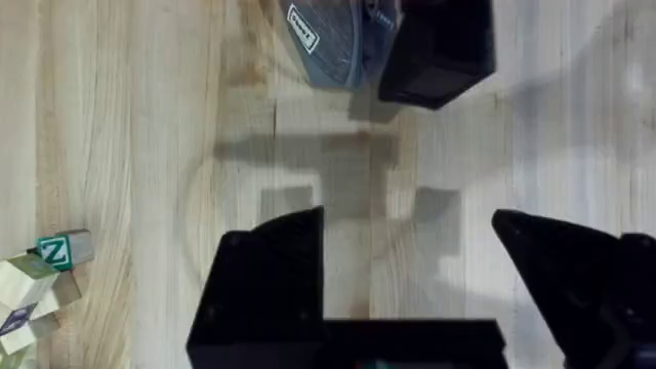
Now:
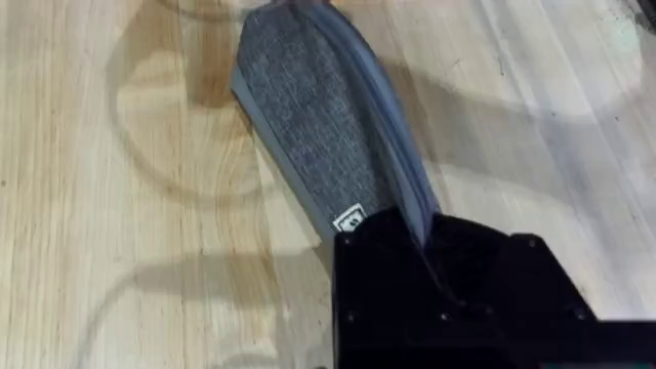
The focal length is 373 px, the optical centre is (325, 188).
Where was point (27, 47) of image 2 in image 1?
out of view
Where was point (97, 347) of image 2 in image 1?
[152, 66]
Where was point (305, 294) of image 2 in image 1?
[292, 60]
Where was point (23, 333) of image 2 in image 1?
[106, 48]
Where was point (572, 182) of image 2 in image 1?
[523, 16]
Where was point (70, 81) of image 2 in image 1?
out of view
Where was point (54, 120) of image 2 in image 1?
out of view
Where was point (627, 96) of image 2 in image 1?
out of view
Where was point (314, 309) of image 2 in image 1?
[296, 70]
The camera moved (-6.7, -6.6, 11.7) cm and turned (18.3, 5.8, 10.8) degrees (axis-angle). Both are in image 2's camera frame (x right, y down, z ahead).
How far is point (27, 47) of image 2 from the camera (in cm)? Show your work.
In image 1: out of view, so can't triangulate
Estimated depth ≈ 30.1 cm
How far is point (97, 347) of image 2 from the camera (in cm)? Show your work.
In image 1: (152, 66)
Lens distortion: small
Corrected for the turn = (152, 66) rotated by (-18.3, -5.8, -10.8) degrees = (102, 224)
Parallax in y = 224 − 347 = -123 px
Pixels from centre = 224 − 188 = 36 px
Depth = (focal length × move down − pixels from centre × move ahead) ÷ parallax = (373 × (-6.6) − 36 × 11.7) ÷ (-123) = (-2461.8 − 421.2) ÷ (-123) = -2883 ÷ (-123) = 23.4 cm
